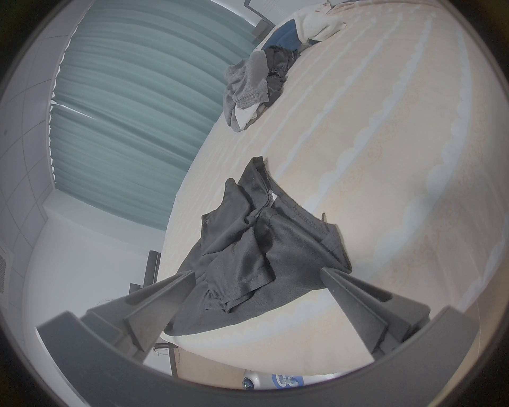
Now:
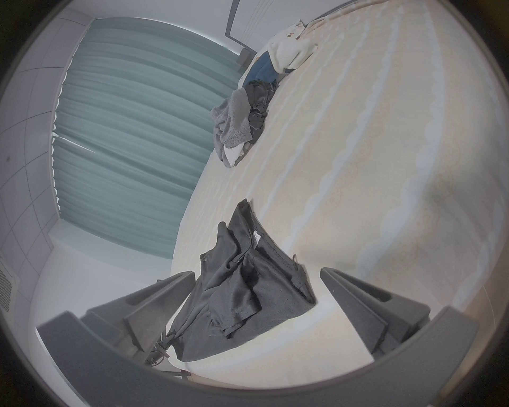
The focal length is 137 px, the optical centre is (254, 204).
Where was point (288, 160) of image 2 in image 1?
[313, 117]
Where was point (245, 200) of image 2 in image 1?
[260, 157]
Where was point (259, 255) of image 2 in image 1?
[277, 214]
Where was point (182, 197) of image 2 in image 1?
[181, 168]
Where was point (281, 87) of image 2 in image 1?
[303, 56]
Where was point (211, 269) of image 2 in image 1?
[214, 231]
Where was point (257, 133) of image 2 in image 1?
[275, 95]
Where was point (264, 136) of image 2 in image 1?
[282, 99]
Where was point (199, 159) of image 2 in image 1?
[202, 130]
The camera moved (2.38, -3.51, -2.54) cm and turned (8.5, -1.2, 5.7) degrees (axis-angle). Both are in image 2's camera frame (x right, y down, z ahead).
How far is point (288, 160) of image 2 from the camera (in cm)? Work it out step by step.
Match in image 1: (313, 117)
Lens distortion: too large to triangulate
Estimated depth ≈ 20.5 cm
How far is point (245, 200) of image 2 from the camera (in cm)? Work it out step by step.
Match in image 1: (260, 157)
Lens distortion: small
Corrected for the turn = (260, 157) rotated by (-8.5, 1.2, -5.7) degrees = (259, 178)
Parallax in y = 178 - 200 = -22 px
Pixels from centre = 178 - 204 = -26 px
Depth = (focal length · move down - pixels from centre · move ahead) / parallax = (137 · (-3.51) - (-26) · (-2.54)) / (-22) = (-480.87 - 66.04) / (-22) = -546.91 / (-22) = 24.9 cm
